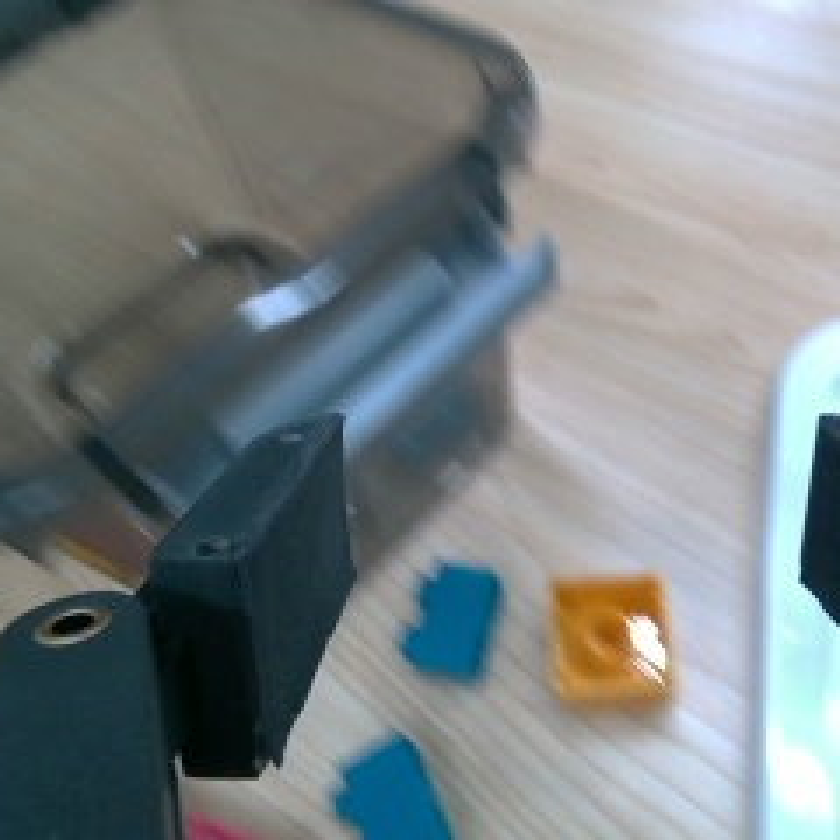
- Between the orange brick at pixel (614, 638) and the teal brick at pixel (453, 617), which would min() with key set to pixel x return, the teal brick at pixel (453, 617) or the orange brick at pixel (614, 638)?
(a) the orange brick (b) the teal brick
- b
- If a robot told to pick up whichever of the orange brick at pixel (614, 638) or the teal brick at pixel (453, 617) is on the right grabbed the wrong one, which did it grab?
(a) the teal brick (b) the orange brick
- a
